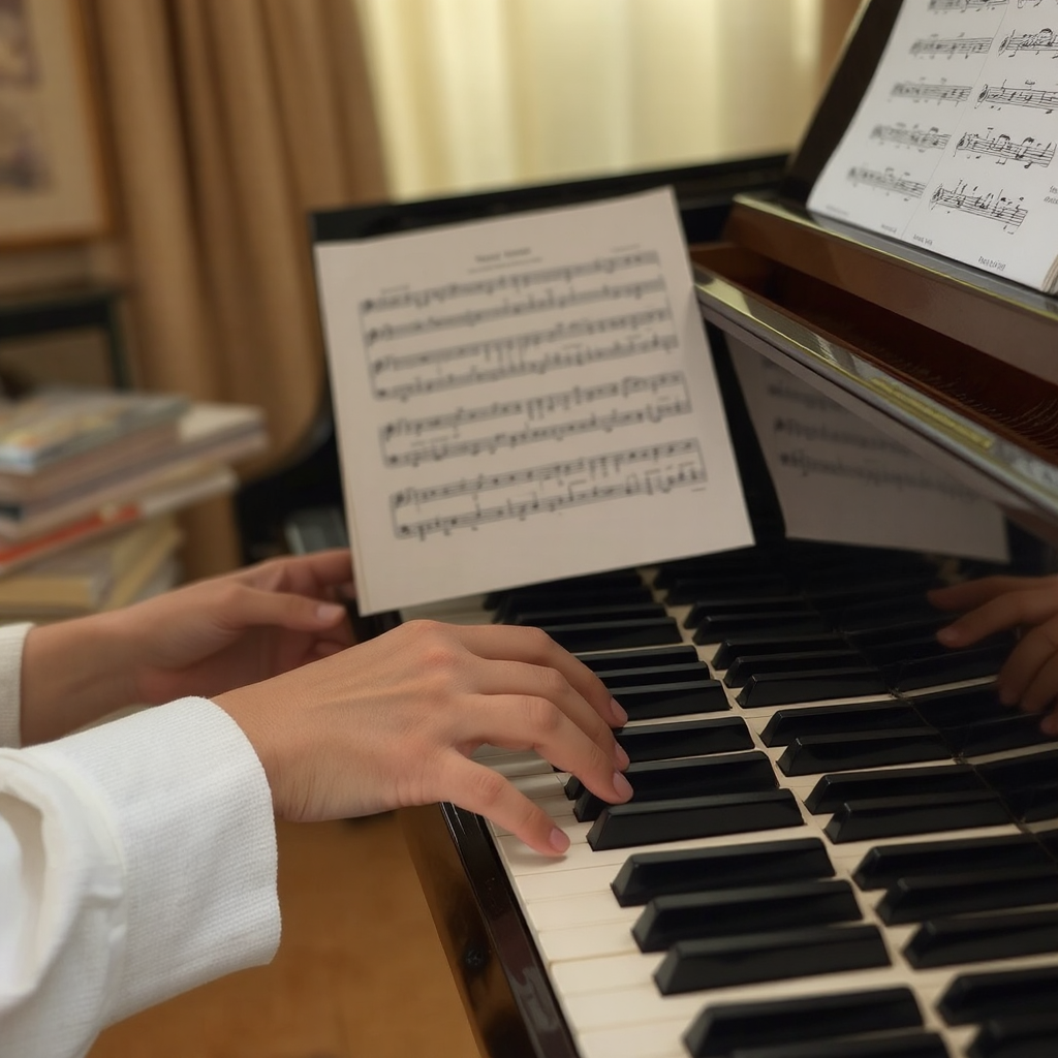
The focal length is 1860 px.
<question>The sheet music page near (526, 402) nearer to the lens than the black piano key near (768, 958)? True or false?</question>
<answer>false</answer>
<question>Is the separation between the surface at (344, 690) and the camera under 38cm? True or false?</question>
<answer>false</answer>
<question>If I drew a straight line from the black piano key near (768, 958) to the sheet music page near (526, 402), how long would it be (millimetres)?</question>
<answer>366</answer>
